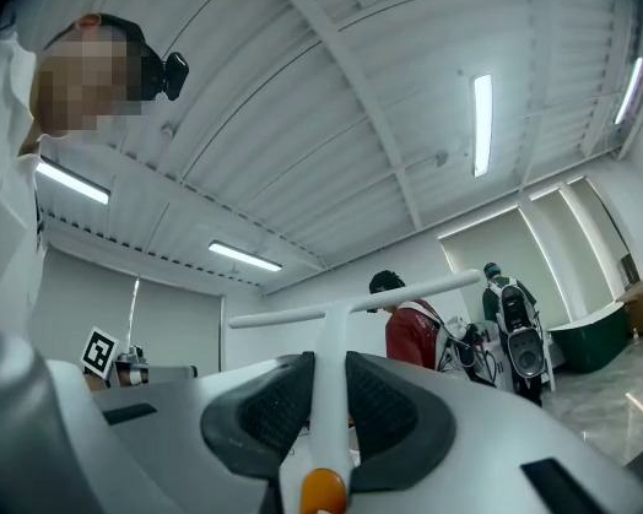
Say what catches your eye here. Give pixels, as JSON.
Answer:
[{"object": "handle", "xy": [331, 351]}]

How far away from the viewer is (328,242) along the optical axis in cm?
323.9

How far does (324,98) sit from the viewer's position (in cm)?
124.3

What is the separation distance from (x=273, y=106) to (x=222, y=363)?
4360mm

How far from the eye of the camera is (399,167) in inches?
67.83

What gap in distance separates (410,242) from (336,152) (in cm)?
209.0

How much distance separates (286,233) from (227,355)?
9.404ft

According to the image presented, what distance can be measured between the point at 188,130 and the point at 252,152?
2.031 feet

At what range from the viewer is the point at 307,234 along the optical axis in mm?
2952

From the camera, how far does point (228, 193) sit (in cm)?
197.8

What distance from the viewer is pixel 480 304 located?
83.68 inches

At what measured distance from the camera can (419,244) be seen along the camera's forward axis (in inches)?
115.54

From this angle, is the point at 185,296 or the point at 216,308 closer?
the point at 185,296

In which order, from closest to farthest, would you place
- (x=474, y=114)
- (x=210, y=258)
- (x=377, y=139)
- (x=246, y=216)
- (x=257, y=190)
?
(x=474, y=114)
(x=377, y=139)
(x=257, y=190)
(x=246, y=216)
(x=210, y=258)

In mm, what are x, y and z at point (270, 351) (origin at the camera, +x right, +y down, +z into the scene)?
(-1213, 2216, 3991)

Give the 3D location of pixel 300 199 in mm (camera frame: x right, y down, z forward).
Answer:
(-270, -718, 2245)

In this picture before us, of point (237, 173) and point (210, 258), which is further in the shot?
point (210, 258)

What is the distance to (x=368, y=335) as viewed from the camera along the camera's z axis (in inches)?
114.83
